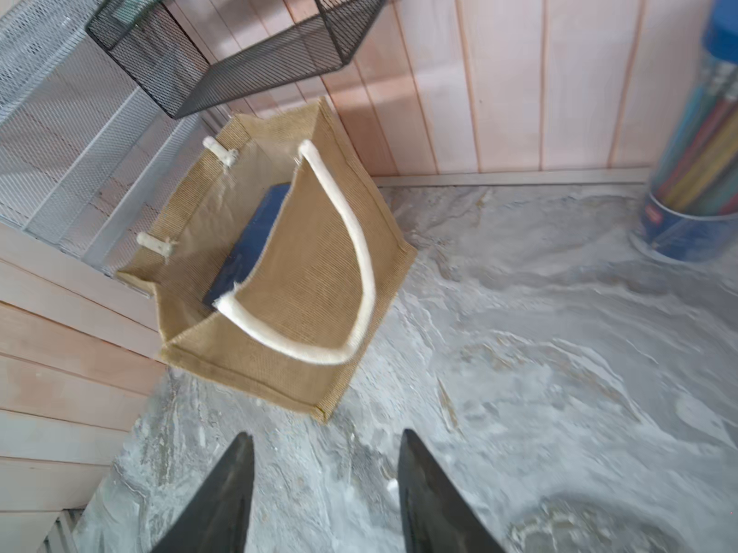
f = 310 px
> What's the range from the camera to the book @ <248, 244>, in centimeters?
The camera is 39.6 cm from the book @ <248, 244>.
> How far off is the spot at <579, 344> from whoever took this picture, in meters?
The depth is 0.328 m.
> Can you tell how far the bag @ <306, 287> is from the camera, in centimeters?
Its depth is about 31.6 cm.
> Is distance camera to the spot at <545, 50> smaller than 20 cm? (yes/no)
No
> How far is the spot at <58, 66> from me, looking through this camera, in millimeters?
Its depth is about 391 mm.
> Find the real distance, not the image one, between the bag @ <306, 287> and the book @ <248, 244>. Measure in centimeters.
It's about 13.4 cm.
